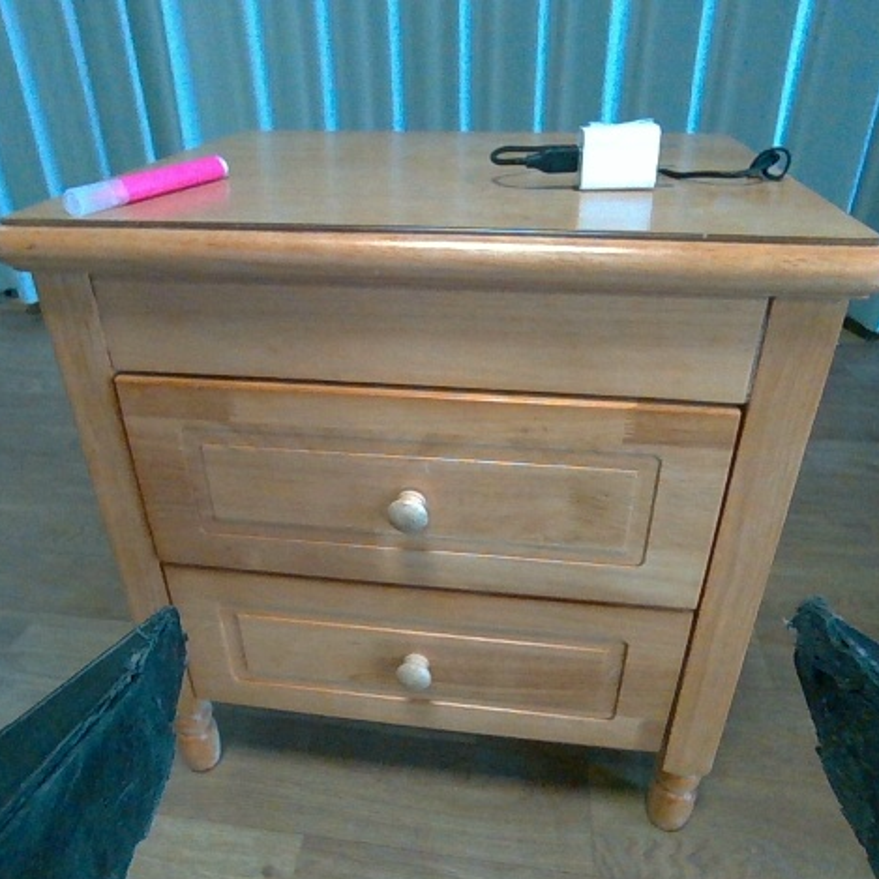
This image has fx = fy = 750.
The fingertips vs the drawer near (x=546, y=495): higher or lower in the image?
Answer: lower
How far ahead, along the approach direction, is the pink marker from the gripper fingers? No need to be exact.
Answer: about 0.38 m
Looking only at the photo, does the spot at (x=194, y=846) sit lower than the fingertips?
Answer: yes
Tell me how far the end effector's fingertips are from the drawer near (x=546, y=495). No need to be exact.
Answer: about 0.36 m
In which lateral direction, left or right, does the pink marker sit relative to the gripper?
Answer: left
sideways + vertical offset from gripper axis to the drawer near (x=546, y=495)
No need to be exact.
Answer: 0.07 m to the right / 0.18 m down
